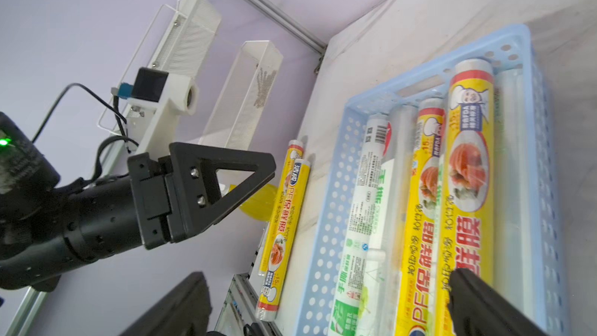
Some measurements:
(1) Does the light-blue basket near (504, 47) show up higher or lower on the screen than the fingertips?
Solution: higher
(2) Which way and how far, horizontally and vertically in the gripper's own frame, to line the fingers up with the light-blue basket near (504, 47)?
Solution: right: 16.7 cm and up: 5.4 cm
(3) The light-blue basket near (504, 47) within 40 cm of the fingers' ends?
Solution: yes
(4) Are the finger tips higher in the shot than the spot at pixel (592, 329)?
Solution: yes
